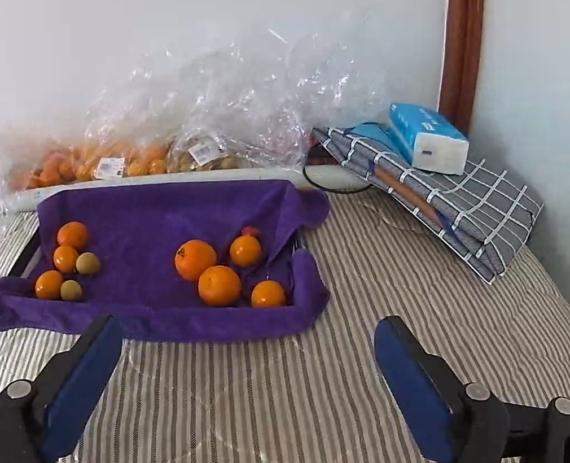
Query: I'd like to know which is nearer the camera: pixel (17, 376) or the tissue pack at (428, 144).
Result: pixel (17, 376)
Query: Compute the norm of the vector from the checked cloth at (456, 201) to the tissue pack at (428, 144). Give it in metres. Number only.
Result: 0.100
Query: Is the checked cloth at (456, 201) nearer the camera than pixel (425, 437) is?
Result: no
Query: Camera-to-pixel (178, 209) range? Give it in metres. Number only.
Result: 0.436
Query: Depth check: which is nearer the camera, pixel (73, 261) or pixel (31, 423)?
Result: pixel (31, 423)
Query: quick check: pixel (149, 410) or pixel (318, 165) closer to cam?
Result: pixel (149, 410)
